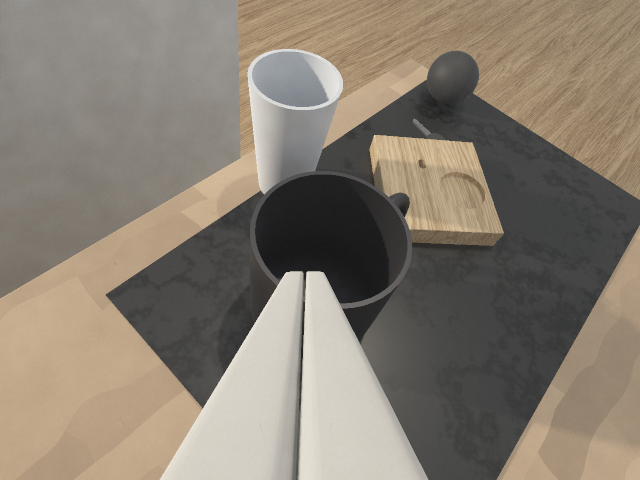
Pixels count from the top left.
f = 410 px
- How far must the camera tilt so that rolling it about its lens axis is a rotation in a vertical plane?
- 56°
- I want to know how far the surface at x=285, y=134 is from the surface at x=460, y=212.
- 17.6 cm
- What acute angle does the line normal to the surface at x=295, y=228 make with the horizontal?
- 0°
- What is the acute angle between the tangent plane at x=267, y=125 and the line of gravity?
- 5°
